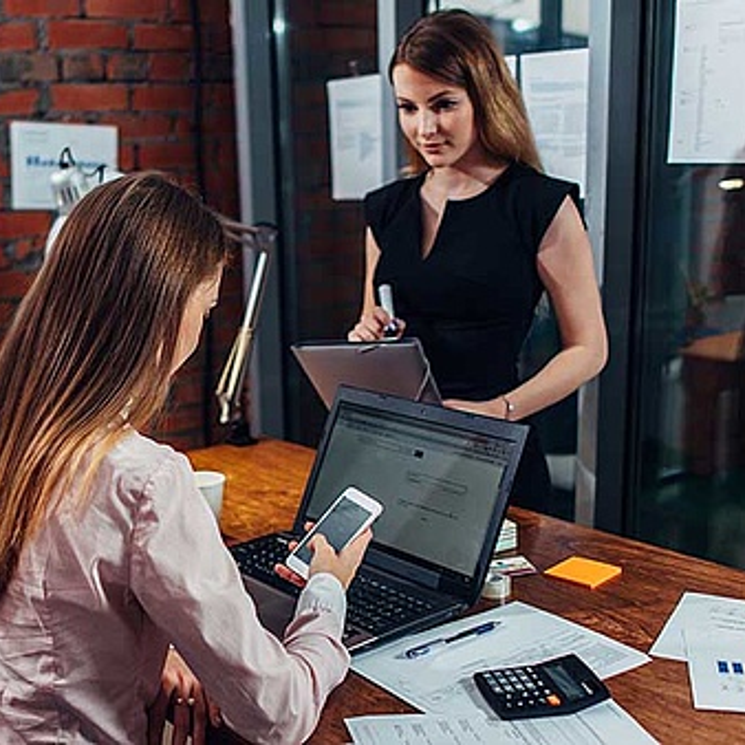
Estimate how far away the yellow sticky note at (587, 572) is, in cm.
141.0
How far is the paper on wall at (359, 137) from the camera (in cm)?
285.0
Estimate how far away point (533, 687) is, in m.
1.089
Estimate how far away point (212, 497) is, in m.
1.634
